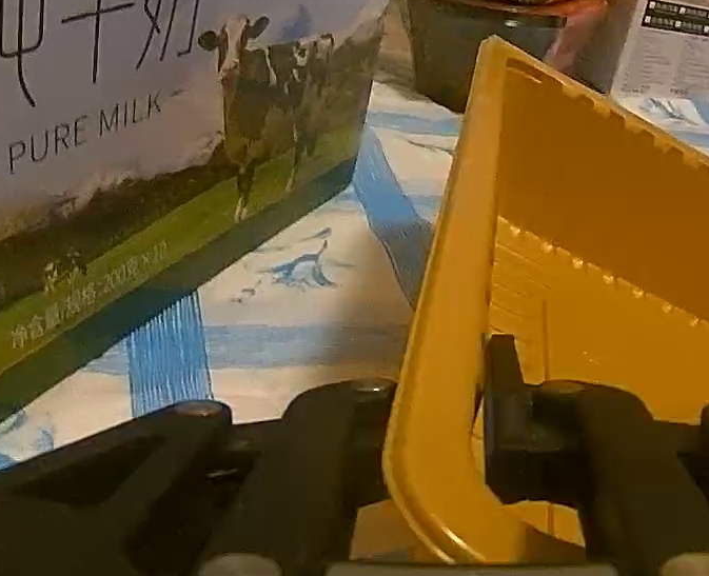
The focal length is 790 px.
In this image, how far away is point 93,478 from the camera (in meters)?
0.083

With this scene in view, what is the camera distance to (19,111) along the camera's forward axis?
0.191 meters

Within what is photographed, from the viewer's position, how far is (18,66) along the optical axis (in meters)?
0.184

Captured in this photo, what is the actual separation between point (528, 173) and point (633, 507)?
10.14 inches

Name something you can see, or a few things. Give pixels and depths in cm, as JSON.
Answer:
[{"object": "big milk box", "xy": [72, 81], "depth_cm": 20.3}]

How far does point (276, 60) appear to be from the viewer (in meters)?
0.289

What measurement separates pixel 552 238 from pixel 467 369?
0.212 metres

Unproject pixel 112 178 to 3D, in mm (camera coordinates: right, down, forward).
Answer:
(-76, -32, 237)

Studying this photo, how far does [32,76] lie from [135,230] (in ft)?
0.257

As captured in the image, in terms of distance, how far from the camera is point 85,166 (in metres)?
0.224

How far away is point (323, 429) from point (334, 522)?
0.069 feet

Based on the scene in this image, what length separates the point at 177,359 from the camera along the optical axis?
0.274 metres

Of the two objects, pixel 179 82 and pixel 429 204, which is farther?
pixel 429 204

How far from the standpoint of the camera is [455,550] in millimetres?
93

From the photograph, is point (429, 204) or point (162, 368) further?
point (429, 204)

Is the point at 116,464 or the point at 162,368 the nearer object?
the point at 116,464

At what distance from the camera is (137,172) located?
0.246 metres

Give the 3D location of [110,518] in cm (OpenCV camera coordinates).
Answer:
(-2.4, 2.3, 7.3)
